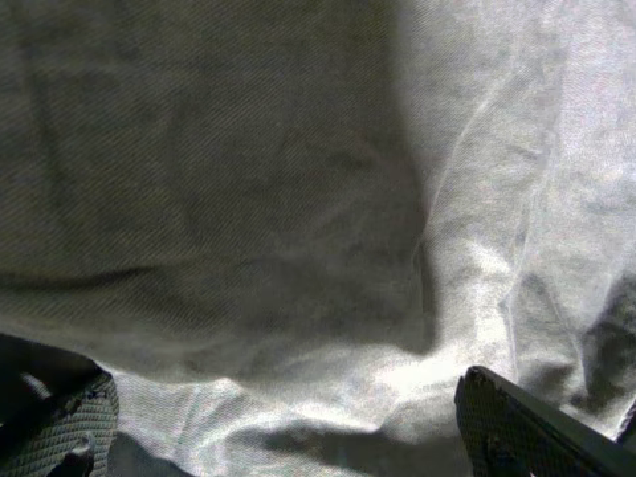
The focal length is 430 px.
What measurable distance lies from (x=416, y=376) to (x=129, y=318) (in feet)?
0.303

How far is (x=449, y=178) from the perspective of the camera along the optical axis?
0.124 m

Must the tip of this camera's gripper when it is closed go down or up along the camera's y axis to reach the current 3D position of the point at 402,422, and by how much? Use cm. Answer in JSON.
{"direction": "down", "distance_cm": 2.8}

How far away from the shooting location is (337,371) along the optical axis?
12.2cm

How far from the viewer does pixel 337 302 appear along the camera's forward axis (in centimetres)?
11.7

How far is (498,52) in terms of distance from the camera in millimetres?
119

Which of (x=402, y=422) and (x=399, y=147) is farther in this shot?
(x=402, y=422)

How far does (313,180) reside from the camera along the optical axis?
0.104m

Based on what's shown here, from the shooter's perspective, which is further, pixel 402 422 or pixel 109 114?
pixel 402 422

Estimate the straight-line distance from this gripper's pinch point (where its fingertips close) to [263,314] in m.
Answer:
0.020

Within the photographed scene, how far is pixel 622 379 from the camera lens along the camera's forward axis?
0.624ft

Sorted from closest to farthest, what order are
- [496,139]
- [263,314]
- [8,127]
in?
[8,127], [263,314], [496,139]

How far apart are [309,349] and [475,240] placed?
0.197 ft

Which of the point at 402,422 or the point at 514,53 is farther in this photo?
the point at 402,422

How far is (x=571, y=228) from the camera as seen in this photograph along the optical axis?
0.520 feet

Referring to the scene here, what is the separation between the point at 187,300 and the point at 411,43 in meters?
0.081

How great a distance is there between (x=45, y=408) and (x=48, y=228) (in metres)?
0.032

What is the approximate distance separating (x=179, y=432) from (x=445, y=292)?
0.085 metres

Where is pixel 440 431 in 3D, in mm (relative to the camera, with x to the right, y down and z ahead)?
(42, 67, 153)

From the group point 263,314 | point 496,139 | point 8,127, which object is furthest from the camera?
point 496,139

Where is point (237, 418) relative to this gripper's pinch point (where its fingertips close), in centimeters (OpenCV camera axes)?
(-1.4, 1.4, 1.8)

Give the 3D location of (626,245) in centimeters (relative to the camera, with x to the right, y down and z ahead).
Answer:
(11.8, 0.3, 17.3)

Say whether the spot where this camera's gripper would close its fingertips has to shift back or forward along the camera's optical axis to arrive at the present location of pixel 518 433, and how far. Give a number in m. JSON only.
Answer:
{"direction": "back", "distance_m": 0.019}

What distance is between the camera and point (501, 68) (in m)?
0.121

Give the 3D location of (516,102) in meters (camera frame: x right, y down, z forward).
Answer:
(0.057, -0.039, 0.127)

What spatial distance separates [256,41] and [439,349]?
104mm

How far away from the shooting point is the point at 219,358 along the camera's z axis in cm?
10.3
